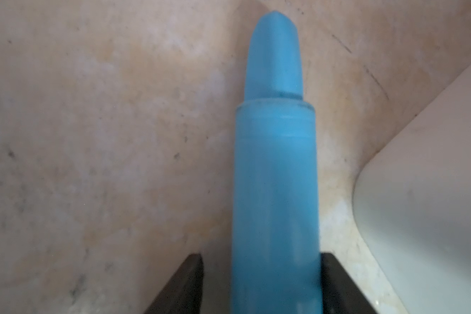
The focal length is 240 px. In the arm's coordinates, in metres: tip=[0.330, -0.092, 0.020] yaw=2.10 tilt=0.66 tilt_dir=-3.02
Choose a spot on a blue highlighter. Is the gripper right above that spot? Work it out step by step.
Blue highlighter: pixel (276, 197)
Spot straight below the gripper: (259, 266)
Error right in the picture ≈ 0.000 m
Error up in the picture ≈ 0.027 m
Picture right, in the arm's axes = (cos(yaw), sin(yaw)) = (cos(2.10), sin(2.10)) = (-0.505, 0.863)
Picture up, in the arm's axes = (-sin(yaw), cos(yaw)) = (-0.863, -0.505)
Move = error right * picture right + error up * picture up = 0.000 * (-0.505, 0.863) + 0.027 * (-0.863, -0.505) = (-0.023, -0.014) m
New position = tip + move = (0.330, -0.092) + (-0.023, -0.014) = (0.307, -0.106) m
Length of the move = sqrt((-0.023)^2 + (-0.014)^2) = 0.027 m
Lined up (within 0.02 m)? 0.027 >= 0.02, so no
